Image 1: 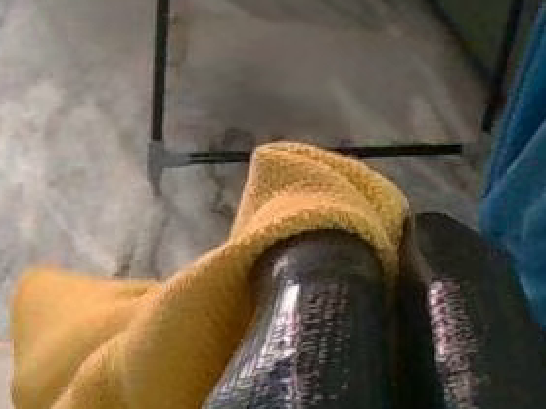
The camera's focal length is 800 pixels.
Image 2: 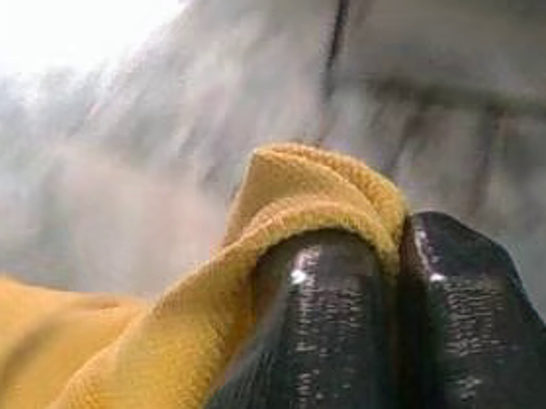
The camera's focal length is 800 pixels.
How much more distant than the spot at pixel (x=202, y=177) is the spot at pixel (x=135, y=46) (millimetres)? 170
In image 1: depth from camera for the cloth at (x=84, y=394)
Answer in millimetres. 109
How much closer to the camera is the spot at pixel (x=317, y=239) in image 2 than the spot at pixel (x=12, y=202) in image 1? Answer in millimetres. 892
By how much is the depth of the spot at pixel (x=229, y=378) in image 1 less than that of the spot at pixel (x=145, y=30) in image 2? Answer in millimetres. 1219
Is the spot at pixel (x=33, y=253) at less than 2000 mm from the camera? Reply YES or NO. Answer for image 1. YES
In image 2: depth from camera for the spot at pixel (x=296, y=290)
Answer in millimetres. 72
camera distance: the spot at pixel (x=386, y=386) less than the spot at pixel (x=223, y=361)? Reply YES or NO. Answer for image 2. YES
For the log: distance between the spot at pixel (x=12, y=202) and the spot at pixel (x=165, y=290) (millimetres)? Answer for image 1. 927
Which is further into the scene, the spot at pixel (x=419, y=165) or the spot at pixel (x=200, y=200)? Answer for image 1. spot at pixel (x=419, y=165)
